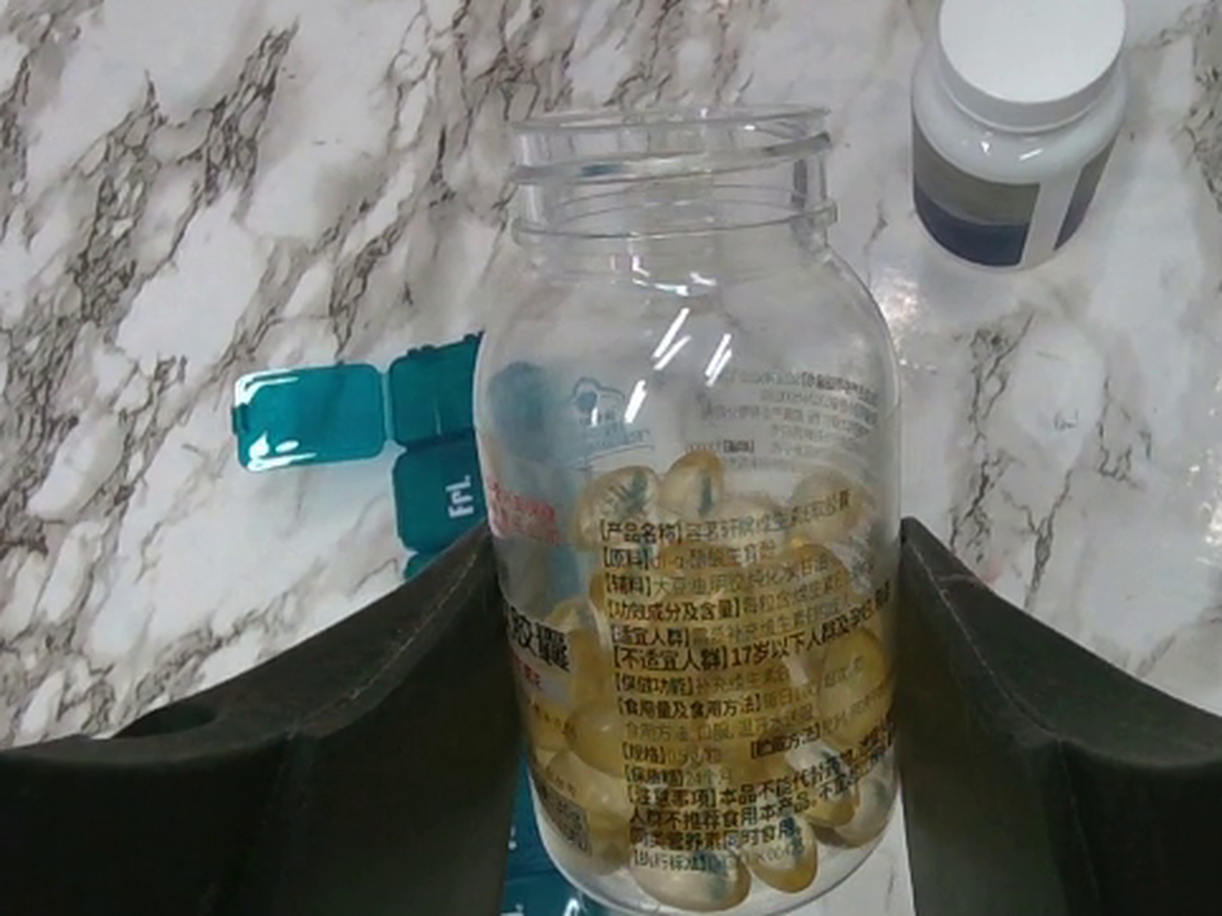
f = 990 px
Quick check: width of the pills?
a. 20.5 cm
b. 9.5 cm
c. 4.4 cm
c
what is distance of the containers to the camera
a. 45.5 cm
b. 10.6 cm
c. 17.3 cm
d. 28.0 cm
d
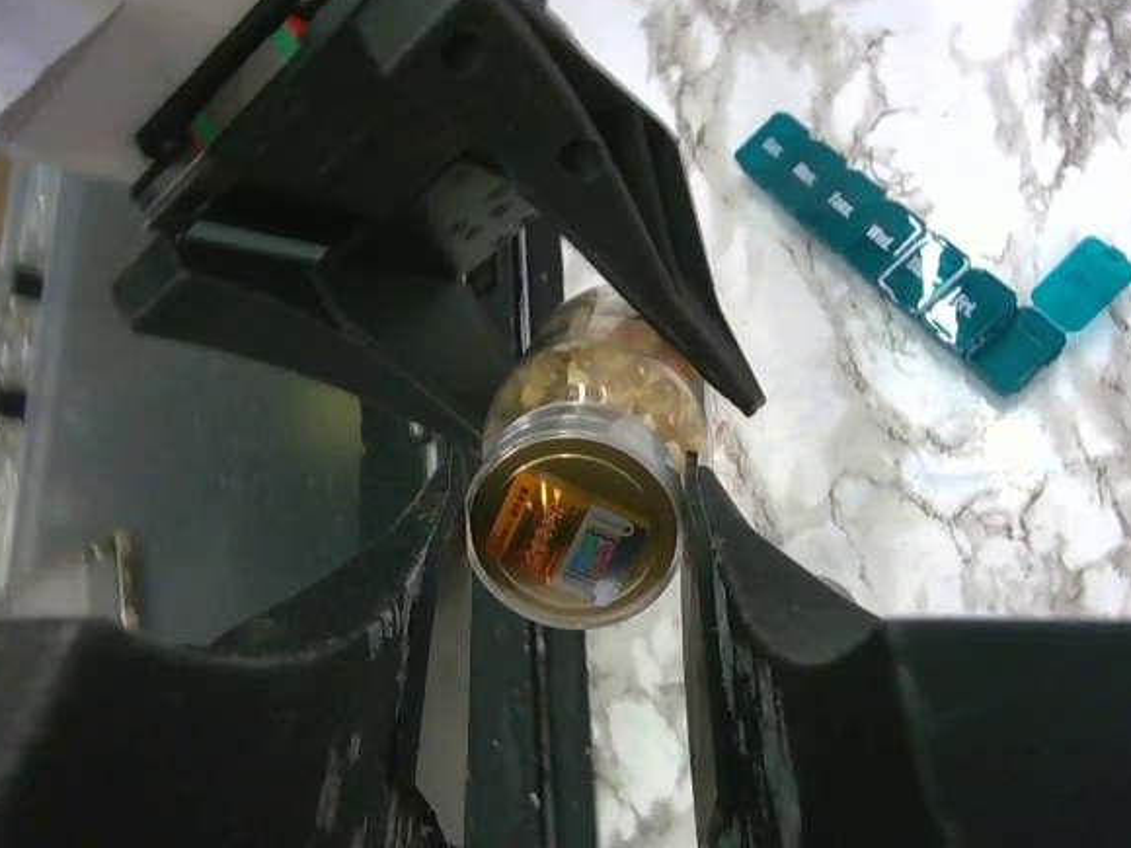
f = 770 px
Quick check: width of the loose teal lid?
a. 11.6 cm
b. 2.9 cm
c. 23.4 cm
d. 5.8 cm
b
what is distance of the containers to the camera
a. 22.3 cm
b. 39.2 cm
b
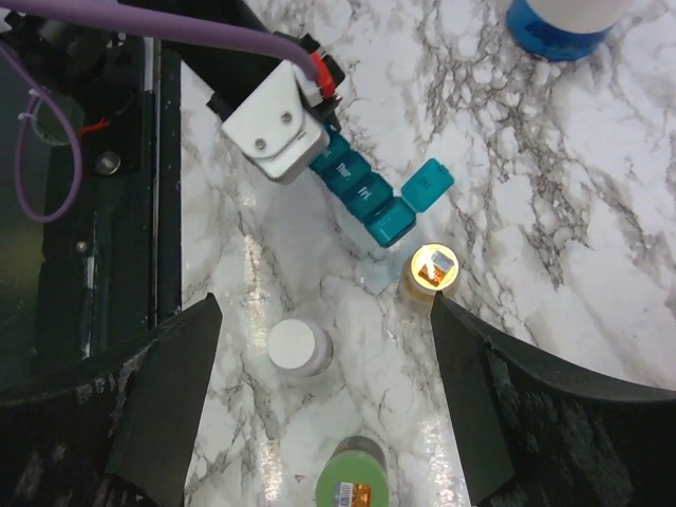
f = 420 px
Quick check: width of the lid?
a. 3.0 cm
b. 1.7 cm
a
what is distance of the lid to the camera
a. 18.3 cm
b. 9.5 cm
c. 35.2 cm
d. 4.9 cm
c
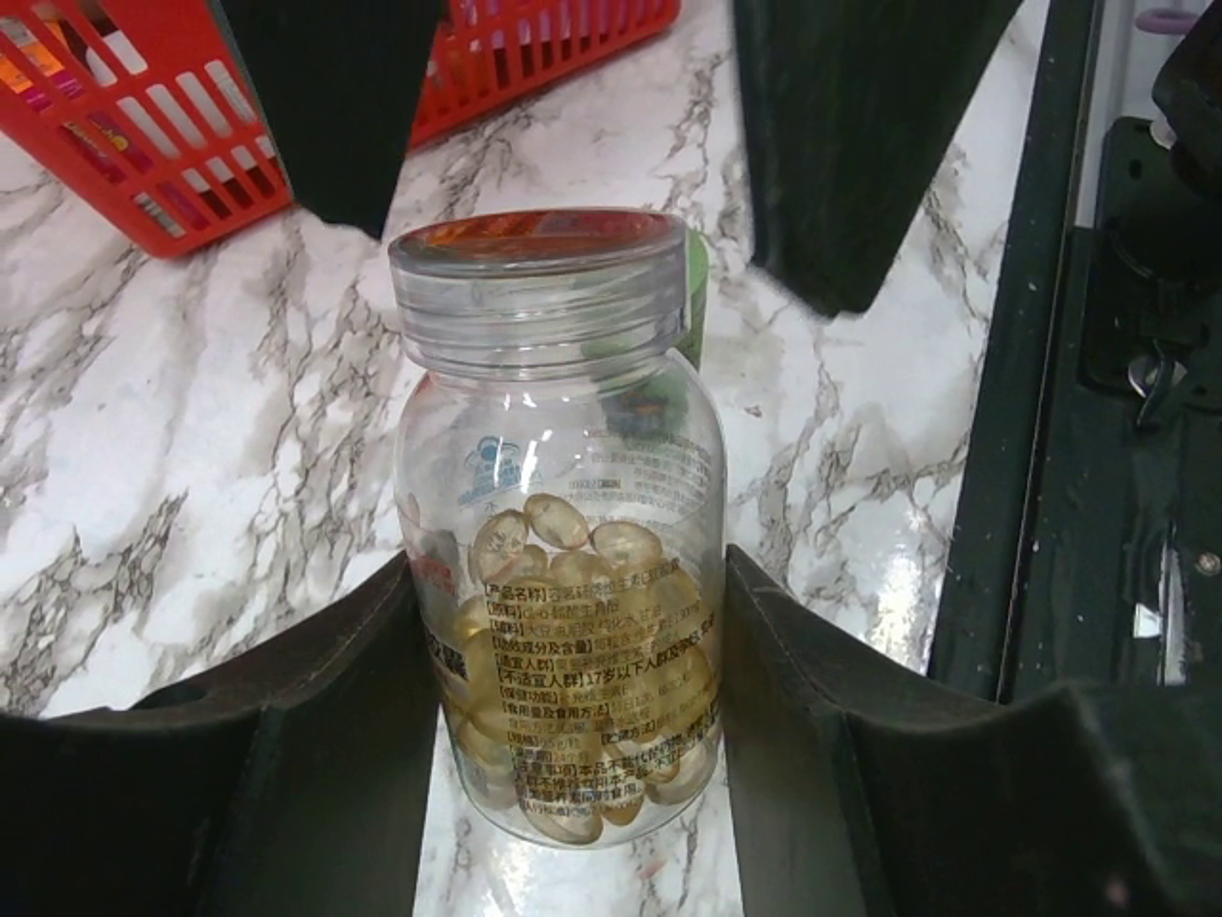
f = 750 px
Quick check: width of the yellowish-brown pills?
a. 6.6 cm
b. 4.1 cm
b
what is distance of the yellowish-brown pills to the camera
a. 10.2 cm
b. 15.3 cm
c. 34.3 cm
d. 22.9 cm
a
